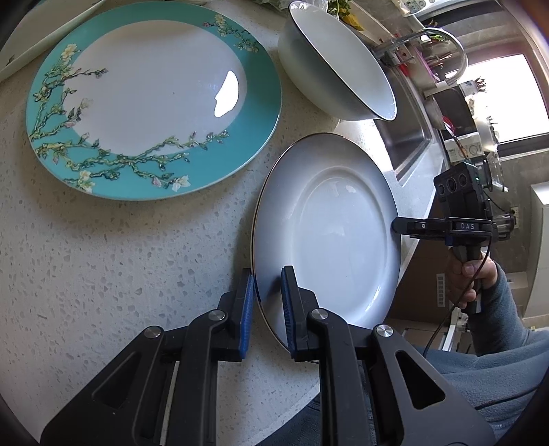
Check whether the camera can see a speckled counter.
Yes.
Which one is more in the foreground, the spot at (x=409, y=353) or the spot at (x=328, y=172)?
spot at (x=409, y=353)
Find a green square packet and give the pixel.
Not in this picture.
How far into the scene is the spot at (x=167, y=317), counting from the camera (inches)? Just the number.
3.9
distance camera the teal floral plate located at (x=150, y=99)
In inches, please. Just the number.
4.2
